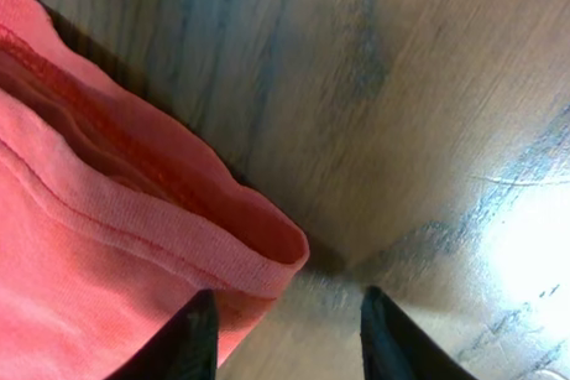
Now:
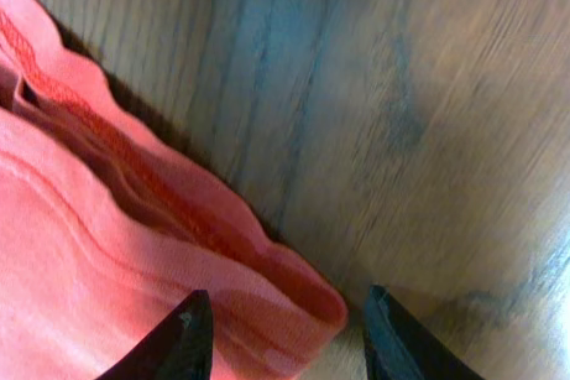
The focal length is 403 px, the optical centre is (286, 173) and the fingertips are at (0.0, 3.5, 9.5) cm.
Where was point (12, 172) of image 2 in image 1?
out of view
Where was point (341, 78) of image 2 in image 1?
[308, 21]
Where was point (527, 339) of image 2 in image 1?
[472, 261]
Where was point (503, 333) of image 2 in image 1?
[453, 257]
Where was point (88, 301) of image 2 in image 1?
[46, 253]
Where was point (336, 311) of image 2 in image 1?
[301, 248]
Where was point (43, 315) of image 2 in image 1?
out of view
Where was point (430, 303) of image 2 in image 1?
[390, 235]
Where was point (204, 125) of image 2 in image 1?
[165, 69]
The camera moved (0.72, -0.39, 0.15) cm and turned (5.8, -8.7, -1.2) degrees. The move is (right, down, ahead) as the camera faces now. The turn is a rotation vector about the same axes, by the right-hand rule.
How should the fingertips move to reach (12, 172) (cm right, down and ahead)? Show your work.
Same point in image 1: out of view, so can't triangulate
Depth by eye ≈ 11.6 cm
Right of the camera = (x − centre x) × depth / focal length = (12 − 286) × 11.6 / 403 = -7.9 cm
Down from the camera = (y − centre y) × depth / focal length = (172 − 173) × 11.6 / 403 = 0.0 cm
Offset = (right, down, depth) − fingertips = (-7.9, 0.0, 11.6) − (0.0, 3.5, 9.5) = (-7.9, -3.5, 2.1) cm
Would closing now pinch that exact spot? no
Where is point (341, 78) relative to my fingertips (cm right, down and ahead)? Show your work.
Same point in image 1: (308, 21)
Lens distortion: small
With the camera's turn undone = (308, 21) rotated by (-5.8, 8.7, 1.2) degrees = (371, 65)
Shift in x = 371 − 341 = 30 px
Pixels from centre = 371 − 286 = 85 px
Depth = (focal length × move right − pixels from centre × move ahead) / shift = (403 × 0.72 − 85 × 0.15) / 30 = (290.16 − 12.75) / 30 = 277.41 / 30 = 9.2 cm
Right of the camera = (x − centre x) × depth / focal length = (341 − 286) × 9.2 / 403 = 1.3 cm
Down from the camera = (y − centre y) × depth / focal length = (78 − 173) × 9.2 / 403 = -2.2 cm
Offset = (right, down, depth) − fingertips = (1.3, -2.2, 9.2) − (0.0, 3.5, 9.5) = (1.3, -5.7, -0.3) cm
Would closing now pinch that exact spot? no
